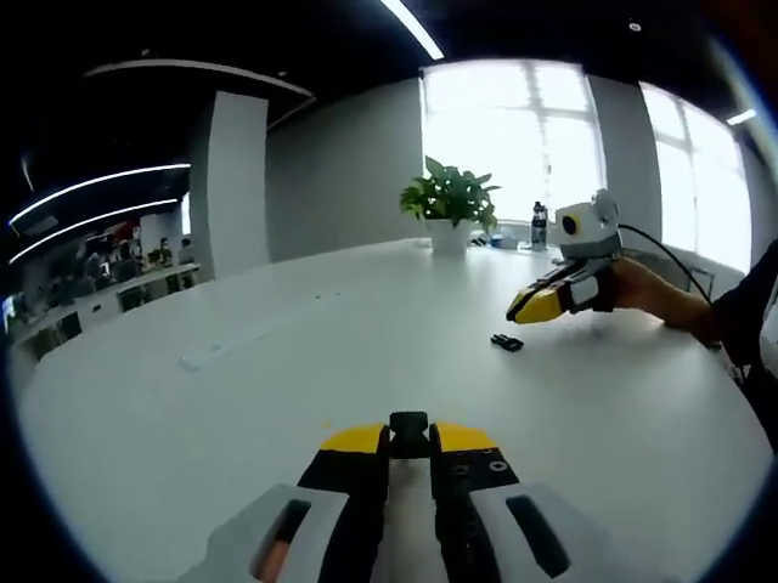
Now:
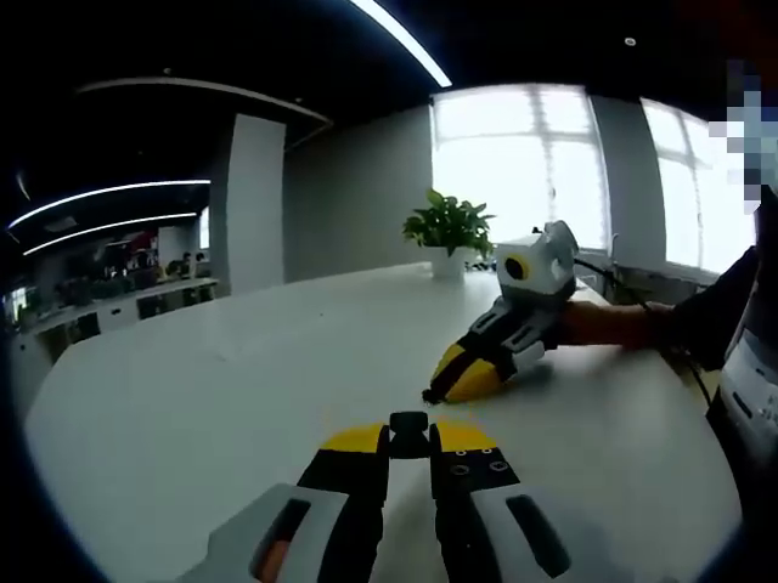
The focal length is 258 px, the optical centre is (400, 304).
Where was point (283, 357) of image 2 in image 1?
[278, 365]
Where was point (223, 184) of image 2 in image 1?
[203, 166]
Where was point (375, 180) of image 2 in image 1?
[362, 154]
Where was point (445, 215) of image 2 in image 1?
[446, 185]
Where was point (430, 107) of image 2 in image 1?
[420, 80]
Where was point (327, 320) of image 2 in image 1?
[327, 305]
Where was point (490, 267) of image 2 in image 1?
[489, 243]
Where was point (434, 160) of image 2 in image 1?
[424, 135]
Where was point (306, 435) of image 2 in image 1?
hidden
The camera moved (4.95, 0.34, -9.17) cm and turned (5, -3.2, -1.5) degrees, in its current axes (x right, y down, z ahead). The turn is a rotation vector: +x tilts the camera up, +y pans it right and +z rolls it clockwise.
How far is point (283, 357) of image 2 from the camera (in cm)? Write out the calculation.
Same point in image 1: (278, 365)
Lens distortion: too large to triangulate
Depth by eye ≈ 31.3 cm
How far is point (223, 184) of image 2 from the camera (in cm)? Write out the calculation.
Same point in image 1: (203, 166)
Lens distortion: too large to triangulate
Depth by eye ≈ 201.3 cm
